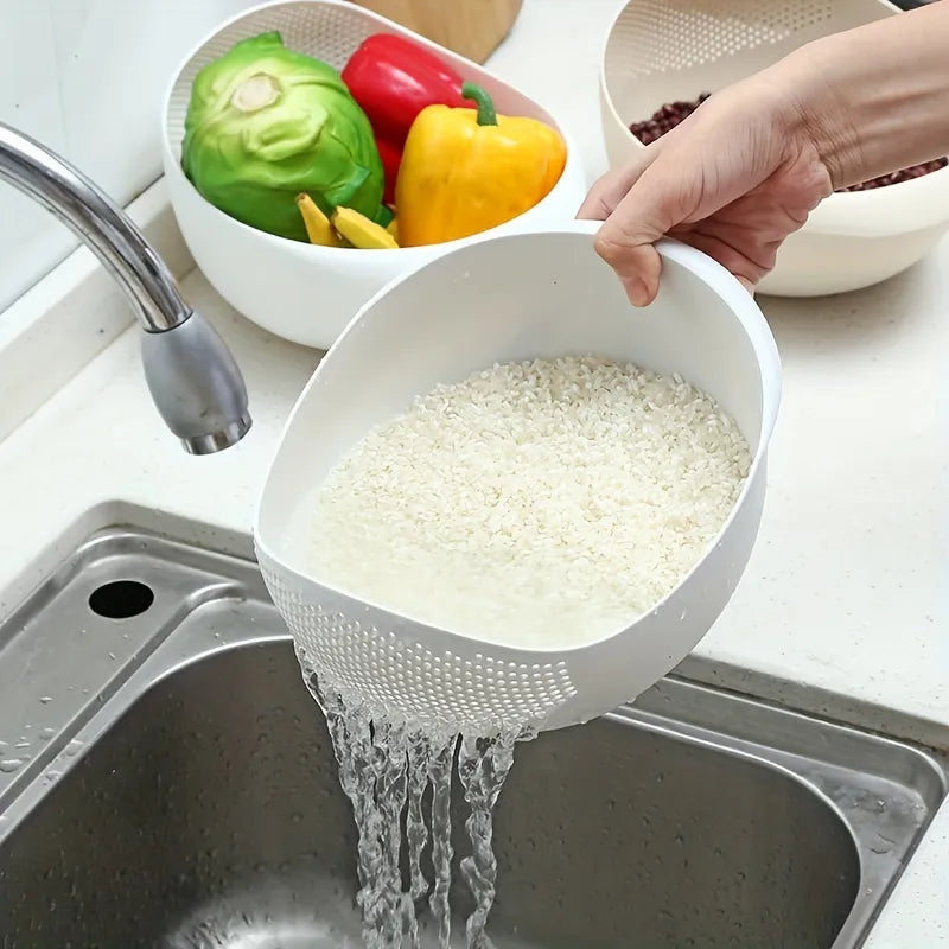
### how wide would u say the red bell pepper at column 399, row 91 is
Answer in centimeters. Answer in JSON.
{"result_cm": 8.4}

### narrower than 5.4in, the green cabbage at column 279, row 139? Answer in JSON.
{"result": true}

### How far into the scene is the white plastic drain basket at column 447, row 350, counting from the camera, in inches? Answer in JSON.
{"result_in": 39.7}

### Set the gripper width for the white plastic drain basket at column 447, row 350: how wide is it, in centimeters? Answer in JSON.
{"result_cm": 22.3}

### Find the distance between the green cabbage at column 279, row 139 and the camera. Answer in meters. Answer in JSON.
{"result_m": 1.113}

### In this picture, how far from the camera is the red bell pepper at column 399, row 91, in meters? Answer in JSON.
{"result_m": 1.175}

